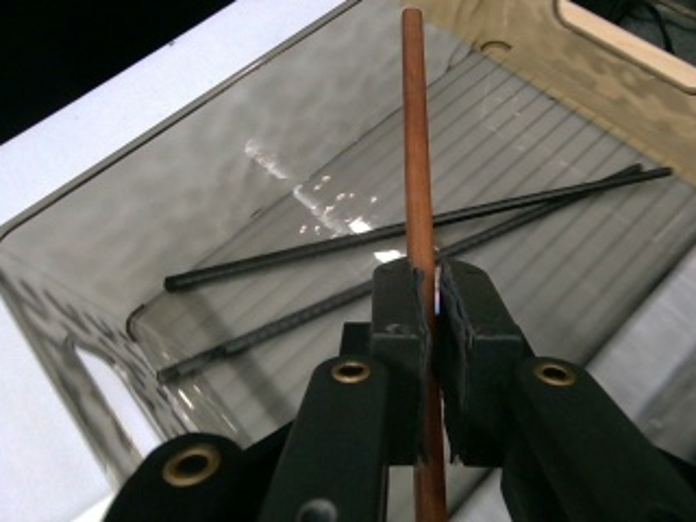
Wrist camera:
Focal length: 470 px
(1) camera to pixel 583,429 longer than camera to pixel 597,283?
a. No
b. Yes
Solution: a.
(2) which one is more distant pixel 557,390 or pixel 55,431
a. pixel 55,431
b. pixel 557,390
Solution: a.
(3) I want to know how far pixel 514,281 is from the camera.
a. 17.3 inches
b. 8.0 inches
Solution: b.
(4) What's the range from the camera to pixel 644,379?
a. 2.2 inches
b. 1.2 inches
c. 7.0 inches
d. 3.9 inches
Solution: c.
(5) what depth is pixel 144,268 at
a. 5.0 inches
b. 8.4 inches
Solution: b.
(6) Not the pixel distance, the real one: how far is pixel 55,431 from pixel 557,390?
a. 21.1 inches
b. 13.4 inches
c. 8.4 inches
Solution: c.
